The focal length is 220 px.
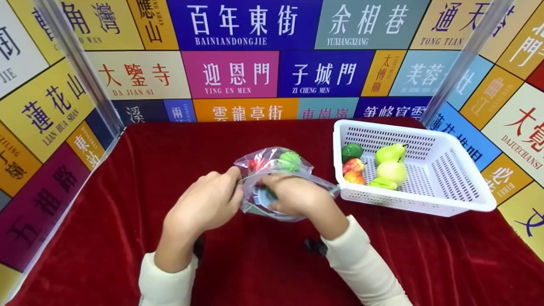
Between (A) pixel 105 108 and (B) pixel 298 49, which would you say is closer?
(B) pixel 298 49

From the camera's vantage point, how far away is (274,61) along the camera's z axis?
0.712 meters

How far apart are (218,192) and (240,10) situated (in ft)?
1.720

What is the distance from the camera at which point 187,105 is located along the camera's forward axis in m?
0.808

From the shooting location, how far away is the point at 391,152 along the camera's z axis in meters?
0.634

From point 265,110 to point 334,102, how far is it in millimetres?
258

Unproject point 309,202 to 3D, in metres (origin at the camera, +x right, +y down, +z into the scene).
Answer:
(0.071, 0.074, 0.366)

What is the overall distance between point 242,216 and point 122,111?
1.971ft

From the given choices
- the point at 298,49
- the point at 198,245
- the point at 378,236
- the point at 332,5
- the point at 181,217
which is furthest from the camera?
the point at 298,49

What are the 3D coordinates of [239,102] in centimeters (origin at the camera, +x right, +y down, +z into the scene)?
(-9.9, -19.7, 81.2)

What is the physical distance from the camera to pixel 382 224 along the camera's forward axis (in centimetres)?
55.0

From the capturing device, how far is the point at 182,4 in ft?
1.932

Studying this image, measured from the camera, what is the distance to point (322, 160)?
0.694 metres

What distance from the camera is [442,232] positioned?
1.759ft

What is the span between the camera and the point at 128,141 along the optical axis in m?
0.738

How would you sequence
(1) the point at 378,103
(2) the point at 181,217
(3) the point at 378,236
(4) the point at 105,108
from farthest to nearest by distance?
(1) the point at 378,103 > (4) the point at 105,108 > (3) the point at 378,236 > (2) the point at 181,217

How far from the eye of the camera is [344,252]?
0.369 m

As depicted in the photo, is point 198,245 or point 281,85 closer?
point 198,245

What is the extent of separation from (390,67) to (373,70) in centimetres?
5.4

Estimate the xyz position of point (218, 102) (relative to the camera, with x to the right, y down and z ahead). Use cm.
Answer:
(-17.5, -19.4, 80.8)

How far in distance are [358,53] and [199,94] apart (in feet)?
1.780

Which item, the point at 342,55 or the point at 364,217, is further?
the point at 342,55

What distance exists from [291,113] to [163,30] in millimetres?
483
